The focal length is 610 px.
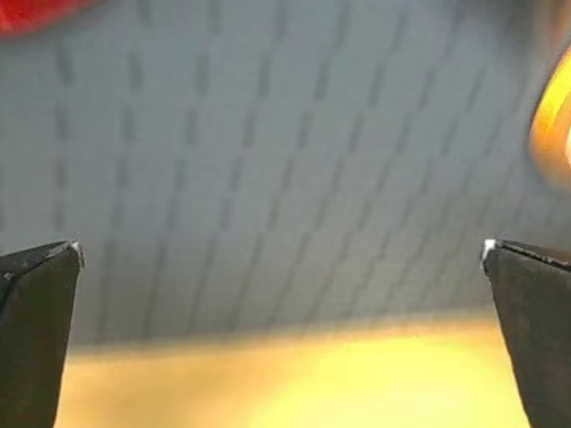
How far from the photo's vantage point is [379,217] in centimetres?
31.0

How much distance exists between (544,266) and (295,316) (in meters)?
0.266

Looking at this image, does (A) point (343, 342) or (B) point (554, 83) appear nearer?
(B) point (554, 83)

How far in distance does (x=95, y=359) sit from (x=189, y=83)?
17.3cm

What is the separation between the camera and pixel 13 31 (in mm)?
178

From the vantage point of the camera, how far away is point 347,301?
13.98 inches

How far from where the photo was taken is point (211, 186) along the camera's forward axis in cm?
25.5

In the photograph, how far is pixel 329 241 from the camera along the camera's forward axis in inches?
12.25

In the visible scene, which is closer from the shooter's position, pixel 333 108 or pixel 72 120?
pixel 72 120

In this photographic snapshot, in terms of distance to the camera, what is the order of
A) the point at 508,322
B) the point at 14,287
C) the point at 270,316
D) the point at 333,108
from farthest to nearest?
1. the point at 270,316
2. the point at 333,108
3. the point at 508,322
4. the point at 14,287

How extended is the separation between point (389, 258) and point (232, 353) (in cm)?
10.1

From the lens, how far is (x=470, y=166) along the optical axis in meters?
0.301

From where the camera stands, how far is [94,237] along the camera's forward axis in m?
0.255

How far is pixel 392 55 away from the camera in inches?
9.27

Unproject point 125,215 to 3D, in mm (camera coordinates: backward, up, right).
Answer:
(-252, -1, -68)

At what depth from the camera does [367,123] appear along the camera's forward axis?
25.8 cm

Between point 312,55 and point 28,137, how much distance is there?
106 mm

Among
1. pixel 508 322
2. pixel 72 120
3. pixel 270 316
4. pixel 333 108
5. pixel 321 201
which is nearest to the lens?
pixel 508 322

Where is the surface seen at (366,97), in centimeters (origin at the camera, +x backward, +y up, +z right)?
(-24.7, 4.7, 3.2)

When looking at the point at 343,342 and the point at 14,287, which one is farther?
the point at 343,342

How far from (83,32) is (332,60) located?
9.1 cm

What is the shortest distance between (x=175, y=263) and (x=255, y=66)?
11.0 cm

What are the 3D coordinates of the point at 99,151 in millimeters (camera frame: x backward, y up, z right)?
(-222, 24, -70)
